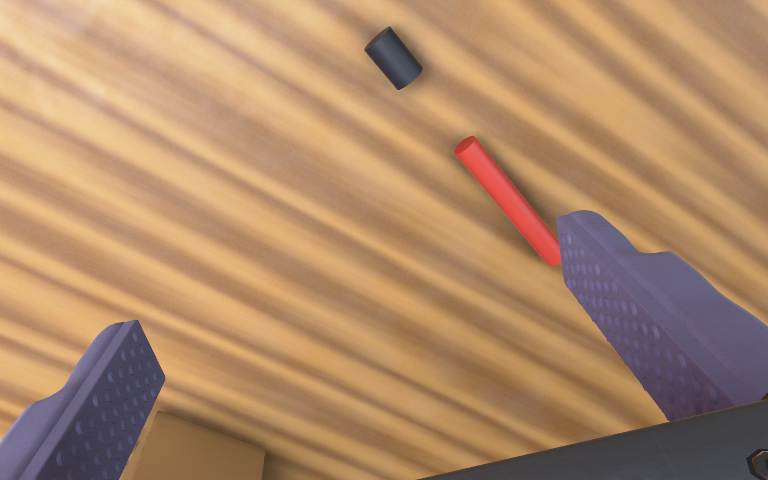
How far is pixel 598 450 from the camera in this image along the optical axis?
61 millimetres

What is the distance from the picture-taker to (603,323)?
127mm

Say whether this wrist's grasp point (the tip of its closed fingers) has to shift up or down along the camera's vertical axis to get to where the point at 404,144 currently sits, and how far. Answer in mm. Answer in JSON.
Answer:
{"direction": "up", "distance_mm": 83}

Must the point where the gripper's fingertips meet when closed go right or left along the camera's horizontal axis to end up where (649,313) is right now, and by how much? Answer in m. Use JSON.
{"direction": "right", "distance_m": 0.055}

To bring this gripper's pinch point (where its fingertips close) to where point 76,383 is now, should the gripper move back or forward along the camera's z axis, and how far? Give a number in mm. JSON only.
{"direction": "back", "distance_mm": 26}

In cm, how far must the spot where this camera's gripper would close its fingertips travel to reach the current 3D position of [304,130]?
26.3

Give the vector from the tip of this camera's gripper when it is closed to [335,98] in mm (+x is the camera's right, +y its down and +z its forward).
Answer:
(-25, -111, 235)

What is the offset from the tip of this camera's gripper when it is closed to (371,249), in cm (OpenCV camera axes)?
(-0.1, -0.9, 28.4)

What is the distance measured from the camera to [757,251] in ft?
1.53

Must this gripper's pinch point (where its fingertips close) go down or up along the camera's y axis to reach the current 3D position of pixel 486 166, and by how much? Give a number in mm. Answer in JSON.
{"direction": "up", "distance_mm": 67}

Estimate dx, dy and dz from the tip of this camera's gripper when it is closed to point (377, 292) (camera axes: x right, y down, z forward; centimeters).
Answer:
(0.3, 2.6, 30.1)

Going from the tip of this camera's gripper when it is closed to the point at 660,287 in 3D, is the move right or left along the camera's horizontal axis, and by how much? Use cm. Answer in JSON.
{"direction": "right", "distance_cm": 5.9}

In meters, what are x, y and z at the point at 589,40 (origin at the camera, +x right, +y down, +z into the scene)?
(0.138, -0.134, 0.385)

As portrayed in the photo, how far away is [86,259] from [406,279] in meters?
0.24

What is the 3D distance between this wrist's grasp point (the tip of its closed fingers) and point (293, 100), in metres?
0.26

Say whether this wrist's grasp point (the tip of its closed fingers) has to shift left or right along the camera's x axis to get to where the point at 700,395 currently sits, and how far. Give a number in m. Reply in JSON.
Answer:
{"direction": "right", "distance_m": 0.057}

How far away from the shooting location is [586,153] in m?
0.42

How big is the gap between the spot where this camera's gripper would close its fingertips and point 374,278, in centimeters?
29.6

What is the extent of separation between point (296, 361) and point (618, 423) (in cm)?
30.6

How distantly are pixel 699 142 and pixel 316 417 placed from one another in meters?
0.38
